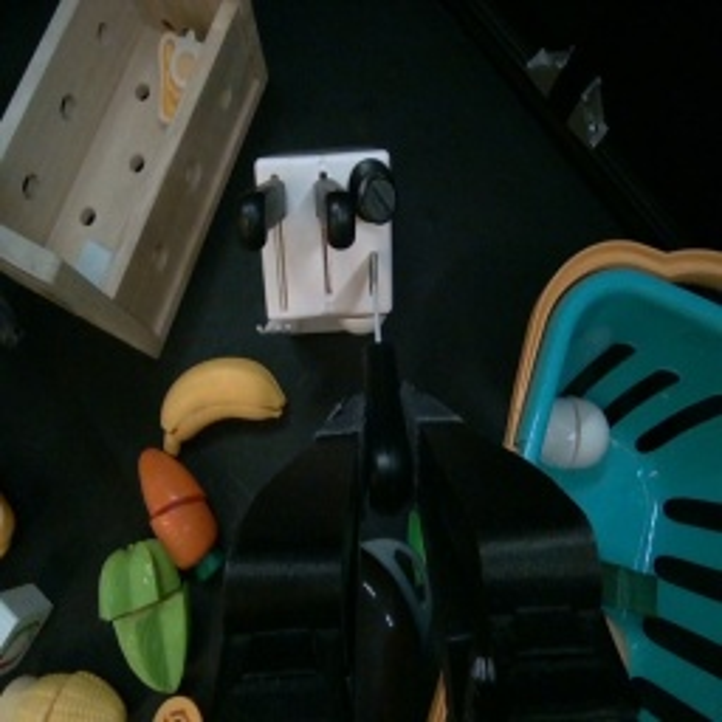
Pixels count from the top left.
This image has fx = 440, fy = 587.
distance from camera to the banana at pixel column 218, row 396? Answer: Approximately 29.9 cm
Seen from the camera, which is farther off, the point at column 246, row 593 or the point at column 29, row 379? Answer: The point at column 29, row 379
How far is the point at column 235, row 447 from where the picture was taken? Answer: Approximately 31.9 cm
In terms of distance to the camera, which is greater: the point at column 602, row 681 or the point at column 60, row 196? Answer: The point at column 60, row 196
Report the depth value at the point at column 427, row 46. Answer: Approximately 37.3 cm
Guess how far the point at column 390, row 700 is from the lens. Answer: Approximately 23.5 cm
